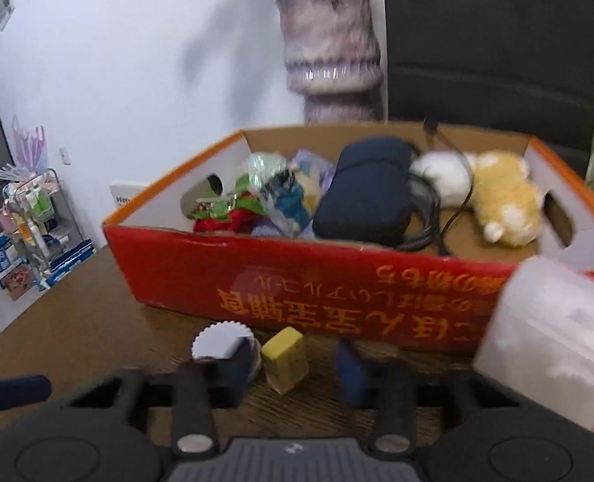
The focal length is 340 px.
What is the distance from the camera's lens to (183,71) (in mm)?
639

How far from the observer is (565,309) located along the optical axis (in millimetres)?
84

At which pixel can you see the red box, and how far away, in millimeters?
(295,283), 164 millimeters

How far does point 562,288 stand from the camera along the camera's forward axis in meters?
0.090

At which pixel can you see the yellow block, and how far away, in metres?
(286,360), 0.152 metres

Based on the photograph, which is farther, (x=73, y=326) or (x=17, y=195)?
(x=17, y=195)

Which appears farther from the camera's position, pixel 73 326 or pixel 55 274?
pixel 55 274

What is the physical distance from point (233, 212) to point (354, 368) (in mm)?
190

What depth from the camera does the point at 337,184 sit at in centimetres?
26.1

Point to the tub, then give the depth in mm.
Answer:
(562, 342), 80 mm

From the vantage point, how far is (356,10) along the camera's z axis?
335mm

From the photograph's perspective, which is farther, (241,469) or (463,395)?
(463,395)

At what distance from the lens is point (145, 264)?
0.198 metres

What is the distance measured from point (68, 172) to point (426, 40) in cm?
147.2

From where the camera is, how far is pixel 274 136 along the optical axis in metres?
0.363

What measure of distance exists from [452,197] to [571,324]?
0.681 ft

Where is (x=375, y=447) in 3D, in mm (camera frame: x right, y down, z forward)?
(15, 38, 53)

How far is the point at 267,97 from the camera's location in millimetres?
579

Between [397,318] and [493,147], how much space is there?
0.780ft

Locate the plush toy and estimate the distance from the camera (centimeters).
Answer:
(503,197), 22.2 centimeters

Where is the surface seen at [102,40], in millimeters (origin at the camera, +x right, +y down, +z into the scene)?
(-539, -575, 705)
